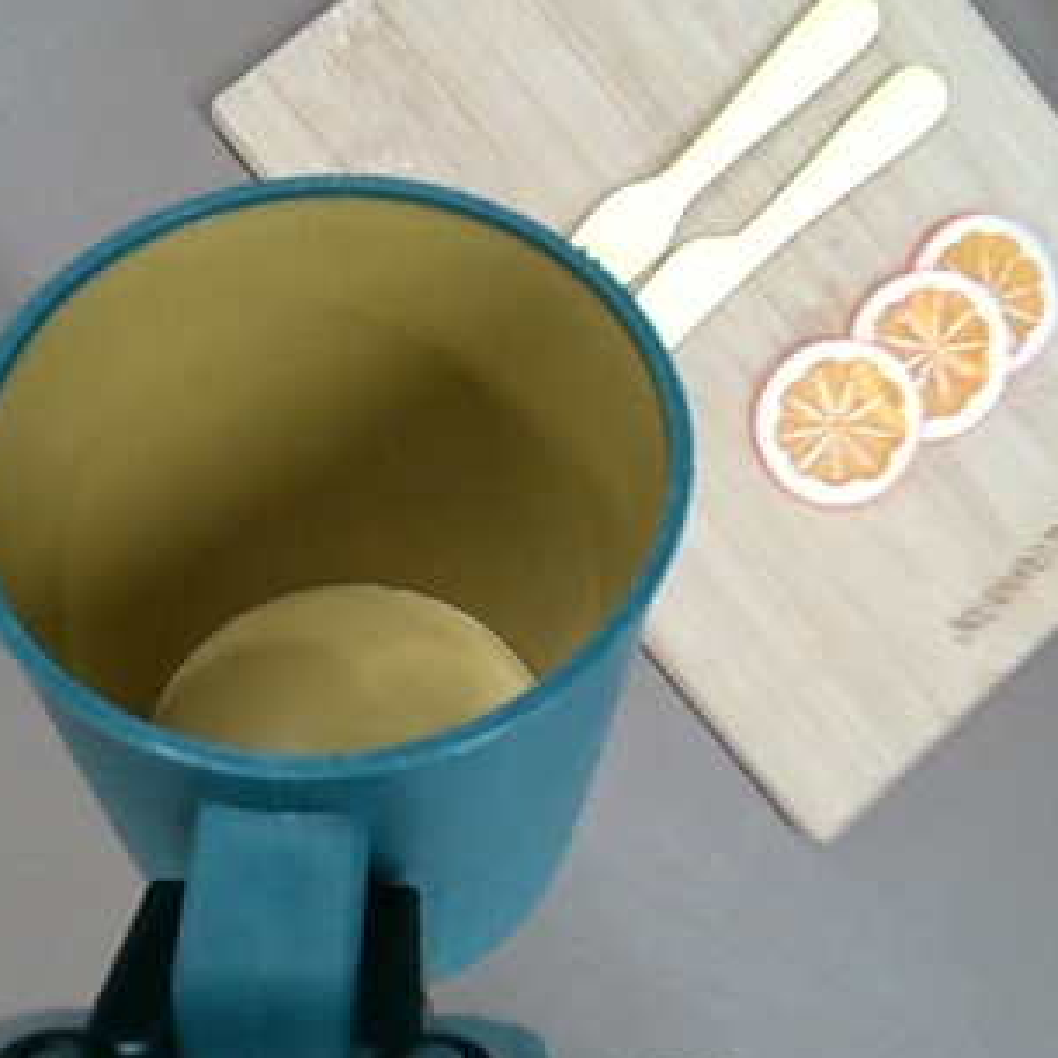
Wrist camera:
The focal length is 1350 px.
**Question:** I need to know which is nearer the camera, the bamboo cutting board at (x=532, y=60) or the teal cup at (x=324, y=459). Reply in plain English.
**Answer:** Of the bamboo cutting board at (x=532, y=60) and the teal cup at (x=324, y=459), nearest the camera position is the teal cup.

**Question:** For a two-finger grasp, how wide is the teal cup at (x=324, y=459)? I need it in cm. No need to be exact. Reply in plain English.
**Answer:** The teal cup at (x=324, y=459) is approximately 7 cm in width.

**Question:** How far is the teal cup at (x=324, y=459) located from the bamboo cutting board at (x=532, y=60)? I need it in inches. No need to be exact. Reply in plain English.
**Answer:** distance from the teal cup at (x=324, y=459) to the bamboo cutting board at (x=532, y=60) is roughly 12 in

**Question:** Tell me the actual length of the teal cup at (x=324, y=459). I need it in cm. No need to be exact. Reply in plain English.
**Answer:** End to end, the teal cup at (x=324, y=459) spans about 11 cm.

